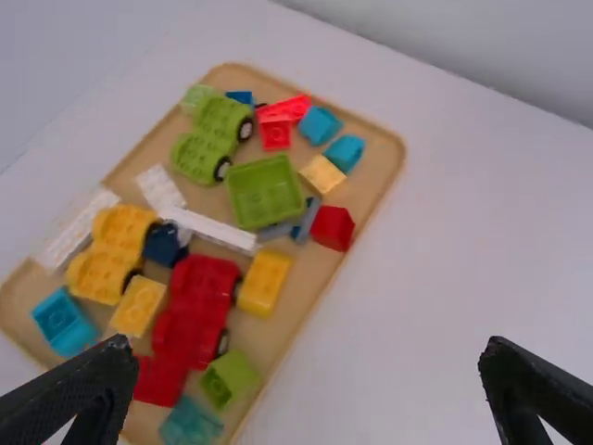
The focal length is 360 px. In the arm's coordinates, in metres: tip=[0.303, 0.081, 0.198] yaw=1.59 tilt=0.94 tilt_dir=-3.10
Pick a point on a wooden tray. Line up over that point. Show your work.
Wooden tray: at (264, 338)
Spot straight below the gripper: (314, 395)
Error right in the image: about -0.043 m
Error up in the image: about 0.047 m
Image right, in the arm's axes = (cos(yaw), sin(yaw)) = (cos(1.59), sin(1.59)) = (-0.019, 1.000)
Image up, in the arm's axes = (-sin(yaw), cos(yaw)) = (-1.000, -0.019)
Move = error right * image right + error up * image up = -0.043 * (-0.019, 1.000) + 0.047 * (-1.000, -0.019) = (-0.046, -0.044) m
Target = tip + move = (0.303, 0.081) + (-0.046, -0.044) = (0.257, 0.037) m
Distance to move = sqrt((-0.046)^2 + (-0.044)^2) = 0.064 m
Lined up before the move (within 0.02 m)? 0.064 >= 0.02, so no
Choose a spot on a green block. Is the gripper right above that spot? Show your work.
Green block: at (264, 189)
Spot straight below the gripper: (314, 395)
Error right in the image: about -0.045 m
Error up in the image: about 0.184 m
Image right, in the arm's axes = (cos(yaw), sin(yaw)) = (cos(1.59), sin(1.59)) = (-0.019, 1.000)
Image up, in the arm's axes = (-sin(yaw), cos(yaw)) = (-1.000, -0.019)
Move = error right * image right + error up * image up = -0.045 * (-0.019, 1.000) + 0.184 * (-1.000, -0.019) = (-0.183, -0.048) m
Target = tip + move = (0.303, 0.081) + (-0.183, -0.048) = (0.120, 0.033) m
Distance to move = sqrt((-0.183)^2 + (-0.048)^2) = 0.189 m
Lined up (within 0.02 m)? 0.189 >= 0.02, so no
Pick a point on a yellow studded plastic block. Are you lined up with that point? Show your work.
Yellow studded plastic block: at (143, 297)
Spot straight below the gripper: (314, 395)
Error right in the image: about -0.150 m
Error up in the image: about 0.079 m
Image right, in the arm's axes = (cos(yaw), sin(yaw)) = (cos(1.59), sin(1.59)) = (-0.019, 1.000)
Image up, in the arm's axes = (-sin(yaw), cos(yaw)) = (-1.000, -0.019)
Move = error right * image right + error up * image up = -0.150 * (-0.019, 1.000) + 0.079 * (-1.000, -0.019) = (-0.076, -0.152) m
Target = tip + move = (0.303, 0.081) + (-0.076, -0.152) = (0.227, -0.071) m
Distance to move = sqrt((-0.076)^2 + (-0.152)^2) = 0.170 m
Lined up (within 0.02 m)? 0.170 >= 0.02, so no
